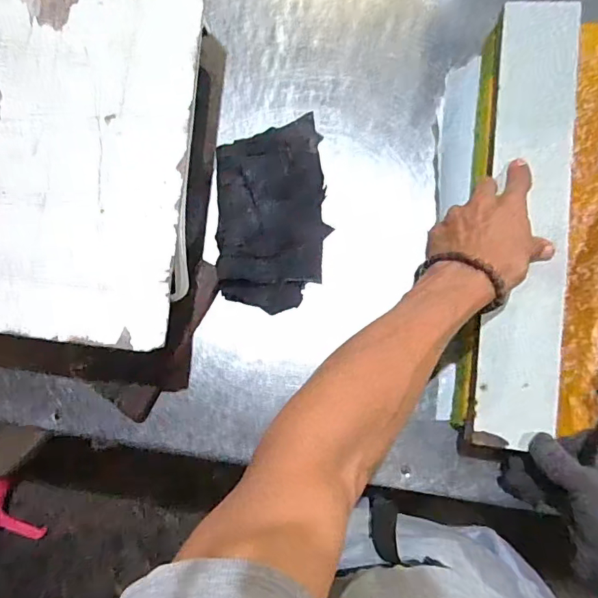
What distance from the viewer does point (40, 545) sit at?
4.421ft

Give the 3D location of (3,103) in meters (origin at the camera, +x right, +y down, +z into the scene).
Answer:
(-0.312, -0.204, 0.480)

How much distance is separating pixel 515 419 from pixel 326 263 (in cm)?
23.9

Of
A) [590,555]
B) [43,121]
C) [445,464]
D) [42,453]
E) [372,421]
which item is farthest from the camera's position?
[42,453]

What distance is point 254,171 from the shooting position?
0.57m

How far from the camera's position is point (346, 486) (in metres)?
0.31

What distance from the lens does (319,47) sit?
0.62 meters

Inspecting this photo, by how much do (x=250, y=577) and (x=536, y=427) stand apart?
14.30 inches

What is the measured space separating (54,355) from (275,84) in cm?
42.4

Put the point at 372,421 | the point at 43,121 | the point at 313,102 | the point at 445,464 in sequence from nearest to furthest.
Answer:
1. the point at 372,421
2. the point at 43,121
3. the point at 445,464
4. the point at 313,102

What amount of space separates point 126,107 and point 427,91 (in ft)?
1.11

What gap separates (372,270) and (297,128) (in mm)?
191

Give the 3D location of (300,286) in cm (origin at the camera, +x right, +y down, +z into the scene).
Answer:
(-0.5, -1.2, 56.4)

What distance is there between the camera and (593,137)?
22.22 inches

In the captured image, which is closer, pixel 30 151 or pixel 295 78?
pixel 30 151

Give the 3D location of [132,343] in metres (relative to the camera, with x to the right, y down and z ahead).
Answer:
(-0.157, 0.043, 0.433)

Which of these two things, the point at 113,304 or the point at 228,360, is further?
the point at 228,360

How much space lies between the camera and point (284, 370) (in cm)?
55.4

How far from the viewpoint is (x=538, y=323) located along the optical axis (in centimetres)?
51.0

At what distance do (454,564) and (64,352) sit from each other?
467 mm

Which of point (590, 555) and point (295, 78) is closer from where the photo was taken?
point (590, 555)

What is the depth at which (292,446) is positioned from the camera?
0.29 meters

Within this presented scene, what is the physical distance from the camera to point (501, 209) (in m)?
0.46
